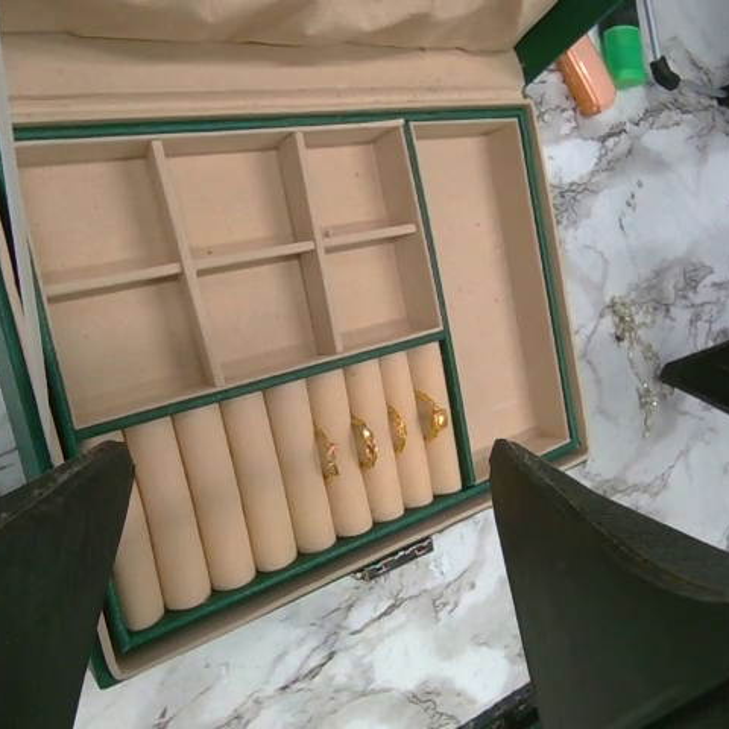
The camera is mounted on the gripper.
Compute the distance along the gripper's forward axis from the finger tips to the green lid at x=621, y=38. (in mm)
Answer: around 332 mm
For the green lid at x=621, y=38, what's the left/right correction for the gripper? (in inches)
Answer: right: 7.2 in
